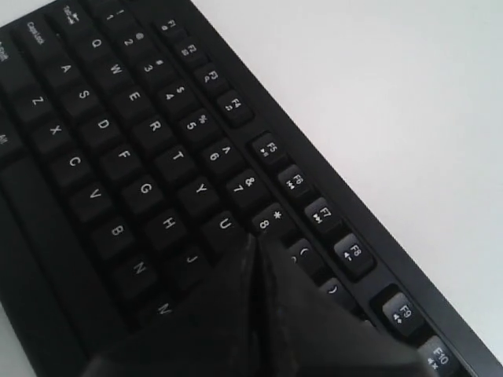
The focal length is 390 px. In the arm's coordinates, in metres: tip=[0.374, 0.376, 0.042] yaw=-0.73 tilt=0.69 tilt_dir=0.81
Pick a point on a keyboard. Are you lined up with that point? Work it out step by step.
Keyboard: pixel (149, 153)
Where the gripper would land if lowered straight down: (251, 286)
Error right in the picture ~ -0.046 m
Error up in the picture ~ 0.056 m
Picture right, in the arm's axes = (cos(yaw), sin(yaw)) = (cos(-0.73), sin(-0.73)) = (0.745, -0.667)
Picture up, in the arm's axes = (-sin(yaw), cos(yaw)) = (0.667, 0.745)
Move = error right * picture right + error up * picture up = -0.046 * (0.745, -0.667) + 0.056 * (0.667, 0.745) = (0.003, 0.072) m
New position = tip + move = (0.374, 0.376) + (0.003, 0.072) = (0.377, 0.448) m
Distance to move = sqrt(0.003**2 + 0.072**2) = 0.072 m
Lined up (within 0.02 m)? 0.072 >= 0.02, so no
